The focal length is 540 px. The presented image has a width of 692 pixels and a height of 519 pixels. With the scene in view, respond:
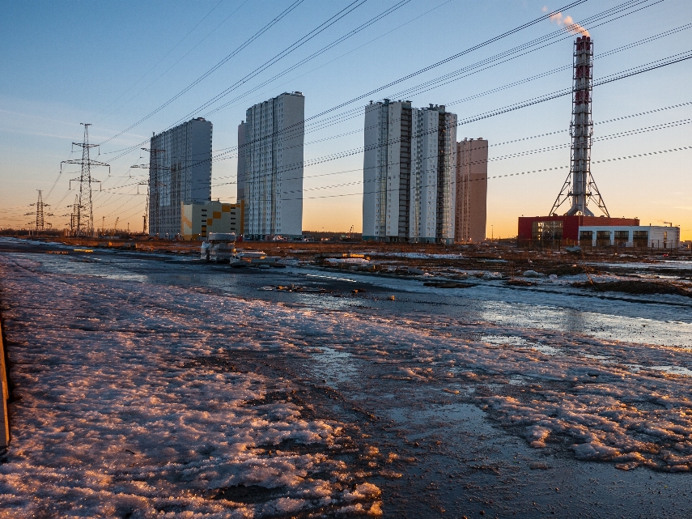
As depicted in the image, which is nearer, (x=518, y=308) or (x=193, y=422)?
(x=193, y=422)

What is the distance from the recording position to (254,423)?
16.6ft

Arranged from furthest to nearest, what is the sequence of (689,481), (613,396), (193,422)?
(613,396) > (193,422) > (689,481)

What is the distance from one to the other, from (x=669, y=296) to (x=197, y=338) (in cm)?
1733

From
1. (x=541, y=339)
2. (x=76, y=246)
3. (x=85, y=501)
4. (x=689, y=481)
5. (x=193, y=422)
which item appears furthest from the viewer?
(x=76, y=246)

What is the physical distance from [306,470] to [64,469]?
5.77 feet

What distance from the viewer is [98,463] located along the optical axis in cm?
404

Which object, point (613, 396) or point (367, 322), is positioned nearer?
point (613, 396)

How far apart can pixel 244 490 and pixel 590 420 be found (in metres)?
3.56

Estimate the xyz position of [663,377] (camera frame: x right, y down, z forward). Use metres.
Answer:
(4.29, 1.60, 7.25)

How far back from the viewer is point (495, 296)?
19.2 meters

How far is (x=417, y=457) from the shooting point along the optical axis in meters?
4.39

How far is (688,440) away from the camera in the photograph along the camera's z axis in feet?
16.0

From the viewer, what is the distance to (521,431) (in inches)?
200

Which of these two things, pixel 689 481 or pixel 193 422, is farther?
pixel 193 422

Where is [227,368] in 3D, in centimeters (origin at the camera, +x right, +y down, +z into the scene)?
(-163, 149, 733)

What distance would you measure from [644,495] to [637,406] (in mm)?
2349

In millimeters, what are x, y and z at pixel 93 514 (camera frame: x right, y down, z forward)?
(-1549, 1565, 3289)

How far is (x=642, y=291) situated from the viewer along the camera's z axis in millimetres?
20743

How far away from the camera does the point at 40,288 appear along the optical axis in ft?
58.5

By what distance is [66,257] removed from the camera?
139 feet

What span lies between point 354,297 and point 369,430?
12.9 m

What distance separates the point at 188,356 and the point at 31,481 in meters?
4.38
